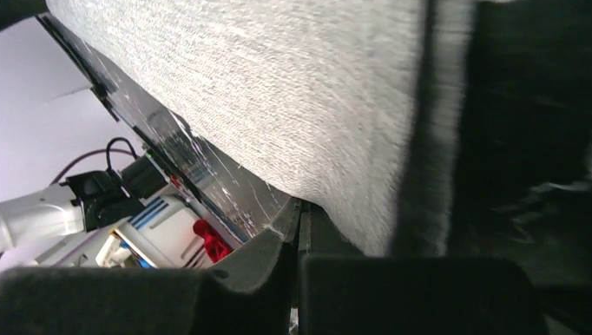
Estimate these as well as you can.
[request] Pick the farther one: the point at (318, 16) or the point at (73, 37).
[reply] the point at (73, 37)
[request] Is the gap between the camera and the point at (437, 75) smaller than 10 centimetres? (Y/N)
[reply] Y
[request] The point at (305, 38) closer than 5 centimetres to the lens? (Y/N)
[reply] N
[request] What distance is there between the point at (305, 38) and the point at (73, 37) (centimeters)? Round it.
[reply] 49 centimetres
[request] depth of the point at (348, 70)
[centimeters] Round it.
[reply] 8 centimetres
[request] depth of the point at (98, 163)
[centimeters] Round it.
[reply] 86 centimetres
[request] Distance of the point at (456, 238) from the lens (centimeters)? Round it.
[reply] 8 centimetres
